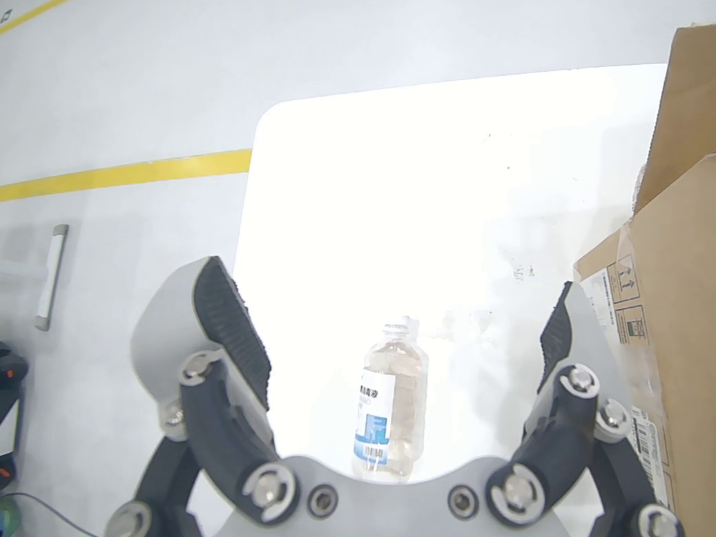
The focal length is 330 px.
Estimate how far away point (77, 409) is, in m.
1.226
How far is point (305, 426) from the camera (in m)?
0.422
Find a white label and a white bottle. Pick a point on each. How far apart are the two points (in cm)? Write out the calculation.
White label: at (375, 388), depth: about 35.3 cm
White bottle: at (388, 444), depth: about 33.9 cm
Gap across the image: about 5.5 cm
Depth gap = 35.3 - 33.9 = 1.4 cm
Straight-line distance = sqrt(gap across the image^2 + depth gap^2) = sqrt(5.5^2 + 1.4^2) = 5.7 cm
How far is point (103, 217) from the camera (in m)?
1.404
